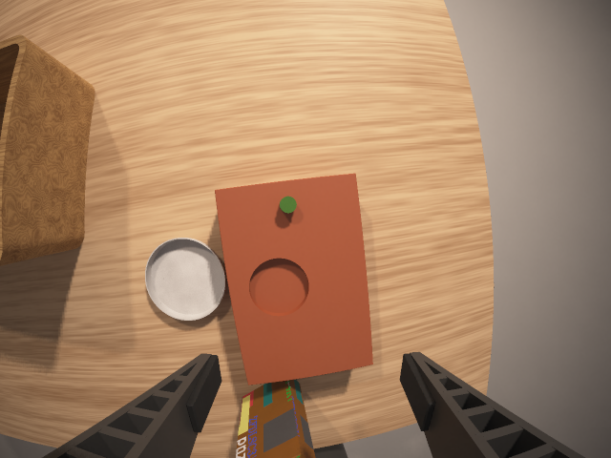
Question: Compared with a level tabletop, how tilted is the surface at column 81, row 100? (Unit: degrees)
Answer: 90 deg

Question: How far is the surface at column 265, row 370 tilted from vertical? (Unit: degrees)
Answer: 90 deg

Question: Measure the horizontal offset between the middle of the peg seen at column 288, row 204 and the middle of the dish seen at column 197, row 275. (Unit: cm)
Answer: 11.7 centimetres

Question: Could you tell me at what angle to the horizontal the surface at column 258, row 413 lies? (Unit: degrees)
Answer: 90 deg

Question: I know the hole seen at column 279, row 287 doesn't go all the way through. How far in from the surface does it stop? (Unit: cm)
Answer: 0.8 centimetres

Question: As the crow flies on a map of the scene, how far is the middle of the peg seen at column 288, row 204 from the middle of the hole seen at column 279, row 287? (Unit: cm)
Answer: 6.6 centimetres

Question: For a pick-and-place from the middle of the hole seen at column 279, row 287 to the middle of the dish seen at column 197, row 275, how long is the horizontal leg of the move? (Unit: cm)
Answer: 8.8 centimetres

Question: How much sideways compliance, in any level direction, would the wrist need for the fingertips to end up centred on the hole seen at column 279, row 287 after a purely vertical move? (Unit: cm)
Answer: 0.8 centimetres

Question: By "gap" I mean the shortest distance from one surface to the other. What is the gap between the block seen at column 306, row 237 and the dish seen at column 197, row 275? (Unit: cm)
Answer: 0.7 centimetres

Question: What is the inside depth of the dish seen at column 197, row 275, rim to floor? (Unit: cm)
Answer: 1.1 centimetres

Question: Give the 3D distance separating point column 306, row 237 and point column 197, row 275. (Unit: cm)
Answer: 11.7 centimetres

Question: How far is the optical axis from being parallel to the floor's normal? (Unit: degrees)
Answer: 8 deg

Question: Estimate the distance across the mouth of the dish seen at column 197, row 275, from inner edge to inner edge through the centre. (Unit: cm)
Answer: 7.7 centimetres

